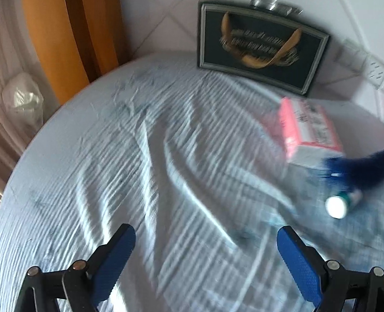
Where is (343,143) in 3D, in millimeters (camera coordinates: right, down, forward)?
(300, -33, 278)

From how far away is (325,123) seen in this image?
234 mm

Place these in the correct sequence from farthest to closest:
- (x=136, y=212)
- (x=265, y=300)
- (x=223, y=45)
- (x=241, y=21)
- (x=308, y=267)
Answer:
1. (x=223, y=45)
2. (x=241, y=21)
3. (x=136, y=212)
4. (x=265, y=300)
5. (x=308, y=267)

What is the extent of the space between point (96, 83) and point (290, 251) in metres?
0.507

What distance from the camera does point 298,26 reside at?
237 mm

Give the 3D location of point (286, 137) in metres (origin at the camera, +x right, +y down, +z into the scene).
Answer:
(0.149, -0.033, 0.267)

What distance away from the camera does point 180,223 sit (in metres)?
0.207

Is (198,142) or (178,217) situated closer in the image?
(178,217)

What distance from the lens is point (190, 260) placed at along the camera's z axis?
0.180 metres

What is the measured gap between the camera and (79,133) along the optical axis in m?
0.298

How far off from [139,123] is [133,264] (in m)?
0.221

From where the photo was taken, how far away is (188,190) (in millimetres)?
232

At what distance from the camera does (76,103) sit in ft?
1.185

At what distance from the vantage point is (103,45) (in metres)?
0.444

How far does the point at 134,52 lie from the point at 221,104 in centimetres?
39.8

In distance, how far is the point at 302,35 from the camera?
0.812 feet

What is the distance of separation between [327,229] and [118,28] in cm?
70.1

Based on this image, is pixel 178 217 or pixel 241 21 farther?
pixel 241 21

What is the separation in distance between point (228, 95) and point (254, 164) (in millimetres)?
166

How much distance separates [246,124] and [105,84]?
1.128ft

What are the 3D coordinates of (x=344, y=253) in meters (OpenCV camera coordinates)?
(0.211, 0.130, 0.161)

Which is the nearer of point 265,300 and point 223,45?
point 265,300

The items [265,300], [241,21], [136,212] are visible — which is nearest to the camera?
[265,300]
